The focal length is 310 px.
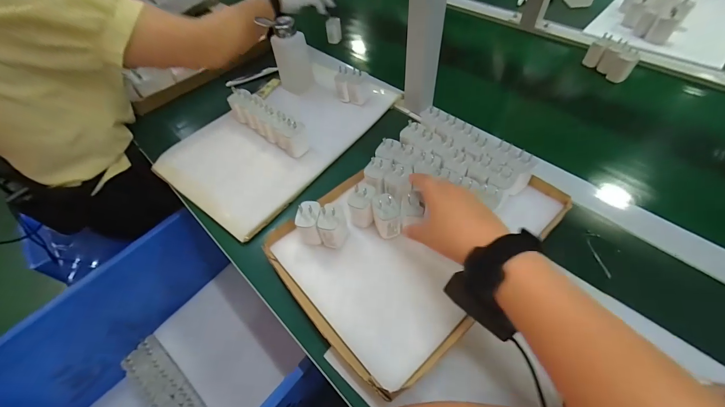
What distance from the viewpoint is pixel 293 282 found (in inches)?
14.99

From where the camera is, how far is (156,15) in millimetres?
449

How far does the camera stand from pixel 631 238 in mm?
402

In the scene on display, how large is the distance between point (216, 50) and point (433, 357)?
0.56m

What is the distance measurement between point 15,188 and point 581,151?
4.072 feet

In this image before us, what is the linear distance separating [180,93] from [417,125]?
55.3cm

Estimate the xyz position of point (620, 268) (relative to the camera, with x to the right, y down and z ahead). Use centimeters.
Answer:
(34.4, 8.7, 41.0)

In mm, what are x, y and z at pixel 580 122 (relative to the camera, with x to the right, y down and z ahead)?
(560, -208, 790)

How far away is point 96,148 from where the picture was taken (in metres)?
0.57

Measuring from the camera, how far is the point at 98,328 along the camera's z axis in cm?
56.4

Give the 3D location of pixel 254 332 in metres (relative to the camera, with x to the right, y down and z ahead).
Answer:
(-0.231, 0.277, 0.659)

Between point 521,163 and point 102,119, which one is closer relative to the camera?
point 521,163

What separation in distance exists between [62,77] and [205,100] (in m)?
0.24

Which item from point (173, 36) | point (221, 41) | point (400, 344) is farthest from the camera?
point (221, 41)

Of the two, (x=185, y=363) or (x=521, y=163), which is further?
(x=185, y=363)

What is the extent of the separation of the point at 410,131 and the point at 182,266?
1.837 ft

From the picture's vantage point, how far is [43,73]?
18.80 inches

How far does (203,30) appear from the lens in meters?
0.50

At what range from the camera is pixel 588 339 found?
19.9 centimetres

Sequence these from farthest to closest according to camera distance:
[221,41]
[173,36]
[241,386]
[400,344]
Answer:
[241,386] → [221,41] → [173,36] → [400,344]

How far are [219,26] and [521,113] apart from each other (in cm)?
82.1

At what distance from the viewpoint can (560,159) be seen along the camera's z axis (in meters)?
0.83

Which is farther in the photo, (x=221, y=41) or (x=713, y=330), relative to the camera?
(x=221, y=41)
